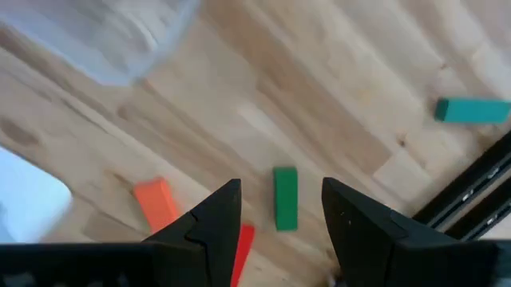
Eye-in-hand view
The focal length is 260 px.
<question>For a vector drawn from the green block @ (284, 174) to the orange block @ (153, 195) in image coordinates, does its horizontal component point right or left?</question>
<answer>left</answer>
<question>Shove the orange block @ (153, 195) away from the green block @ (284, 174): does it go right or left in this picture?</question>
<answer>left</answer>
